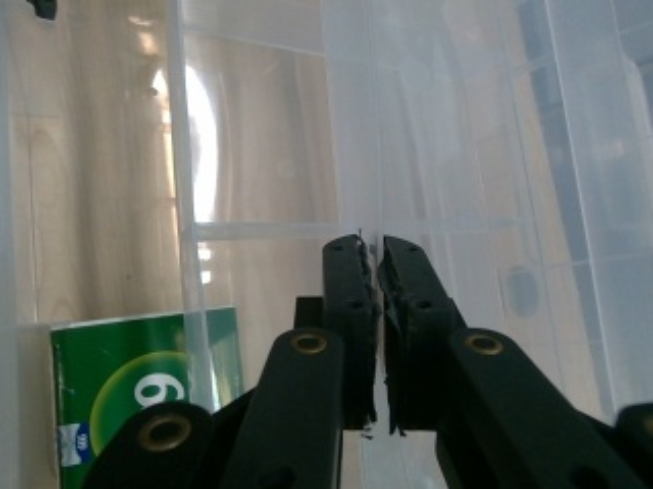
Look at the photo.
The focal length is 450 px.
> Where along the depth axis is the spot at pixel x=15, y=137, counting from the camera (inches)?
I'd estimate 9.8 in.
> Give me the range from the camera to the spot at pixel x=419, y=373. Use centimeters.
Somewhere near 8.0 cm.
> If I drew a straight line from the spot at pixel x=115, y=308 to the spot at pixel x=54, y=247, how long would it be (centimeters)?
Approximately 4.8 cm.
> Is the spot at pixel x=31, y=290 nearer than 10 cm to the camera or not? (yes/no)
No
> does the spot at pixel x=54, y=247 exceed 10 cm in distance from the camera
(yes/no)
Yes
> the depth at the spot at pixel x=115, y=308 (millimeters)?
Estimated at 258 mm.
